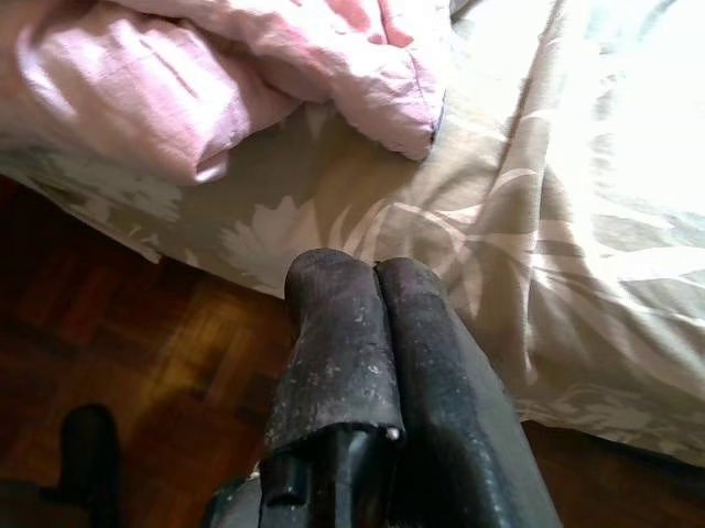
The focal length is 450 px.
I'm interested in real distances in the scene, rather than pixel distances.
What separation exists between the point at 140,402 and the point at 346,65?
2.067ft

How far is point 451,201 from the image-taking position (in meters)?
0.262

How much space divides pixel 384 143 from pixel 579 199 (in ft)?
0.401

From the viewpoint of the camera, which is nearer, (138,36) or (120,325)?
(138,36)

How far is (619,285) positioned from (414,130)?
0.154 m

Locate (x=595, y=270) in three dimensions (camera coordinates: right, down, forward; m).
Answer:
(0.147, 0.007, 0.260)

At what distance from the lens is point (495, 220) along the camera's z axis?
0.258m

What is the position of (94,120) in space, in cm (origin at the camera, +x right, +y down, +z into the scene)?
(-11.0, -5.9, 19.0)

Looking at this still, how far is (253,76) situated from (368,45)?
0.058 m

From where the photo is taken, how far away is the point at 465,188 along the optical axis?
26.0 cm

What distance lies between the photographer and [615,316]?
26.4 cm

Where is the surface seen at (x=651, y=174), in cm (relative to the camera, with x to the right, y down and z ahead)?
(18.6, -5.1, 26.8)

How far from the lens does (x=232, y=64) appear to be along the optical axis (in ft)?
0.674

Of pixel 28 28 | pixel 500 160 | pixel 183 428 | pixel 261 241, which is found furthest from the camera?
pixel 183 428

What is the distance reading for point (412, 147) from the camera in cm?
25.6

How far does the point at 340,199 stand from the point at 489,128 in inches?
3.88

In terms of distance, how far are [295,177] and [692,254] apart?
9.58 inches

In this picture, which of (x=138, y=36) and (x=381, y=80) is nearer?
(x=138, y=36)

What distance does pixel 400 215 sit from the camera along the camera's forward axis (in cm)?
26.8

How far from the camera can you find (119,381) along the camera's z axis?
0.666 metres

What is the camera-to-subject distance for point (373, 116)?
0.235 metres

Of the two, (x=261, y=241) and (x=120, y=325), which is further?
(x=120, y=325)

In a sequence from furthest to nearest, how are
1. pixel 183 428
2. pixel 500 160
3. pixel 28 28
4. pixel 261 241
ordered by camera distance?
pixel 183 428 → pixel 261 241 → pixel 500 160 → pixel 28 28
